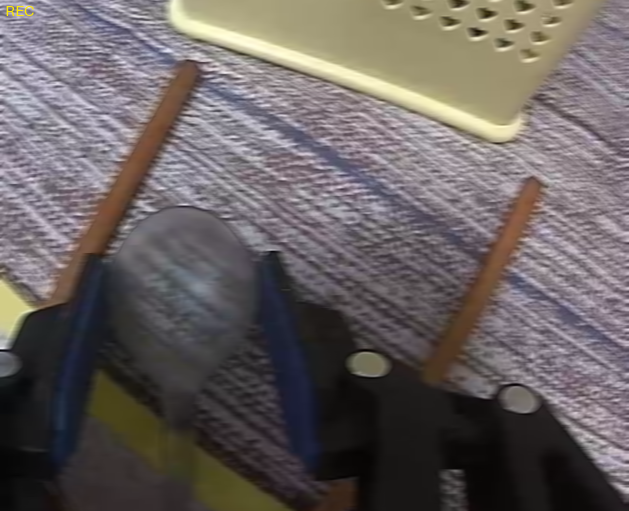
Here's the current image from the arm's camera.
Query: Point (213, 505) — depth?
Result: Around 11.0cm.
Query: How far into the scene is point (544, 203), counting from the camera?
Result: Its depth is about 16.2cm.
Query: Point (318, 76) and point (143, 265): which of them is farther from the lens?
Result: It would be point (318, 76).
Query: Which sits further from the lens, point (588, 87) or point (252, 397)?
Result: Point (588, 87), I'd say.
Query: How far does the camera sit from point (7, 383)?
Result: I'd estimate 7.0cm.
